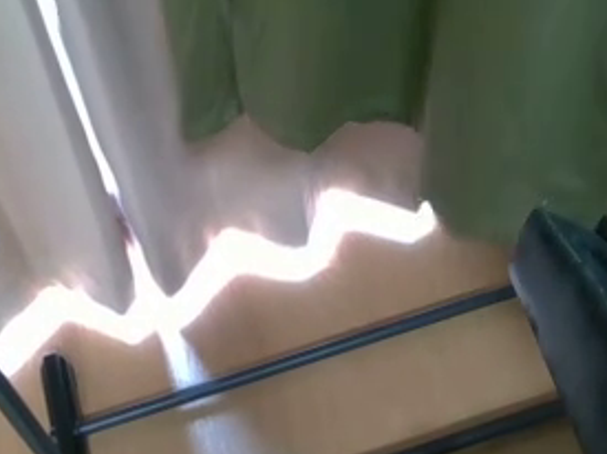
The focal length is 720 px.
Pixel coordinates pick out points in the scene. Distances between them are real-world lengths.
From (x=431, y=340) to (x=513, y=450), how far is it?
167 mm

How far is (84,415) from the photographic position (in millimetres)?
886

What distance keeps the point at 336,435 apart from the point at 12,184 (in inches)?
19.30

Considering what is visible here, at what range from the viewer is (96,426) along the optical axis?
2.843 ft

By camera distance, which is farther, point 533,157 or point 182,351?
point 182,351

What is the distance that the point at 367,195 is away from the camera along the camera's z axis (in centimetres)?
103.8

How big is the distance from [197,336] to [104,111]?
0.359 m

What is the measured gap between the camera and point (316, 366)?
92.8cm

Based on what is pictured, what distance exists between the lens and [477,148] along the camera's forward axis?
53.5 cm

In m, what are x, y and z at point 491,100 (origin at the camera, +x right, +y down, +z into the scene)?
(0.122, -0.084, 0.508)

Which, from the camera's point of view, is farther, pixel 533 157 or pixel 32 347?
pixel 32 347

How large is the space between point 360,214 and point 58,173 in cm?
45.2

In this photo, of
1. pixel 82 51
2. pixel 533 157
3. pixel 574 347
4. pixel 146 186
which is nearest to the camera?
pixel 574 347

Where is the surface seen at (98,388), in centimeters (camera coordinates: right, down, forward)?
(-27.3, 21.5, 91.0)

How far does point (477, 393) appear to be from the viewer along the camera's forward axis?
903mm

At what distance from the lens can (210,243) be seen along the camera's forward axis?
0.992 metres

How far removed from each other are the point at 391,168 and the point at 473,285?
19.2 cm

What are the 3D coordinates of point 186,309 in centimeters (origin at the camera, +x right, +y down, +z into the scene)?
(-16.5, 11.5, 98.1)

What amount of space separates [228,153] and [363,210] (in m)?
0.256

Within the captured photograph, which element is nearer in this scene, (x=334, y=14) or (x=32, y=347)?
(x=334, y=14)

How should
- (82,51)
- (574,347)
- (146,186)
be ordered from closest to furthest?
(574,347), (82,51), (146,186)

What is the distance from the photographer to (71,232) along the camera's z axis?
849 millimetres

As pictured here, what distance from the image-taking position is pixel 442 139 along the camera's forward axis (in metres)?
0.562
